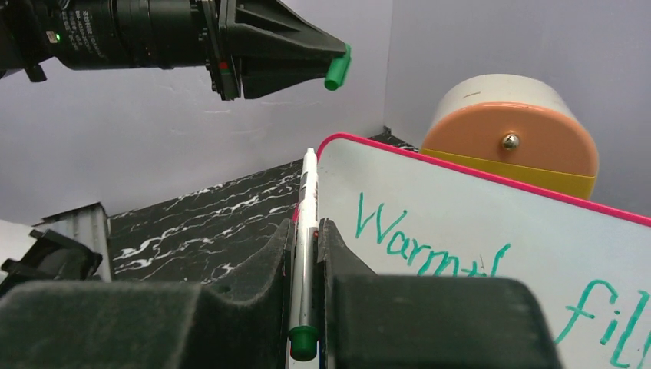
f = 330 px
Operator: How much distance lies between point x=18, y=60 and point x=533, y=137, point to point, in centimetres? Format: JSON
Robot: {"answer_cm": 50.6}
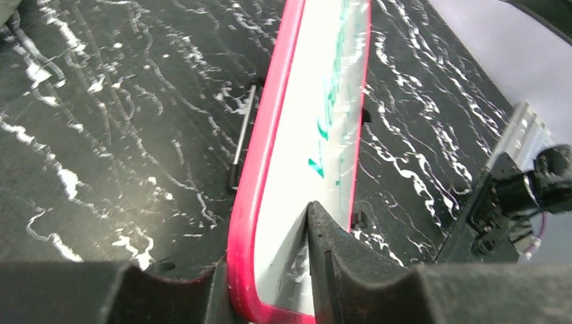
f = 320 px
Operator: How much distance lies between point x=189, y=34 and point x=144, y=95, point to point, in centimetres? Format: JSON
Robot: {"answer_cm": 10.0}
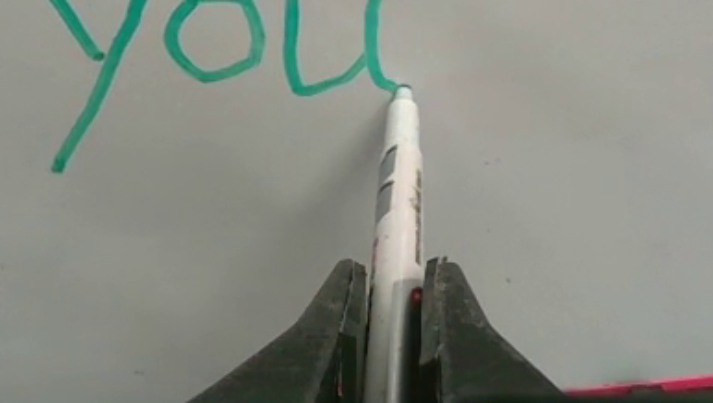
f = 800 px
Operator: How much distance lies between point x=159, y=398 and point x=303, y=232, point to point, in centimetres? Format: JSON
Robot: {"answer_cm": 7.6}
